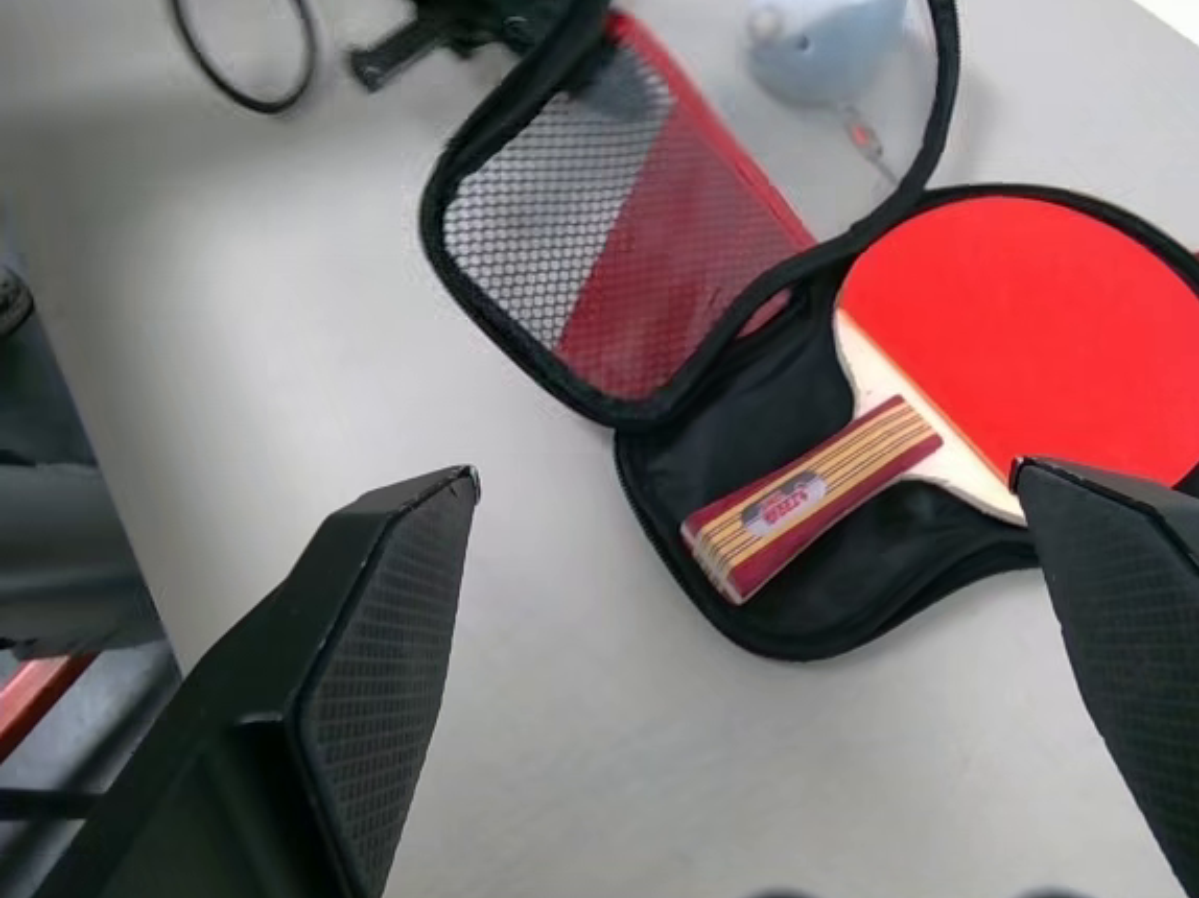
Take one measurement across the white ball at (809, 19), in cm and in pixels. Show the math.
True size ≈ 7.2 cm
Edges: (749, 14), (903, 28)
Size in the image = √((903 − 749)² + (28 − 14)²) = 155 px
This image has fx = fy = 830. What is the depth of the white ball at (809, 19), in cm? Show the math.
Depth = focal length × true size ÷ size in the image = 830 × 7.2 ÷ 155 = 38.6 cm
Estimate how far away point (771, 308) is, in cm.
32.3
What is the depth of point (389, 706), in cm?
7.5
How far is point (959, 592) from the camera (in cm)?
28.5
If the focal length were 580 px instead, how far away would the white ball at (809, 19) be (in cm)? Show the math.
Depth = focal length × true size ÷ size in the image = 580 × 7.2 ÷ 155 = 26.9 cm
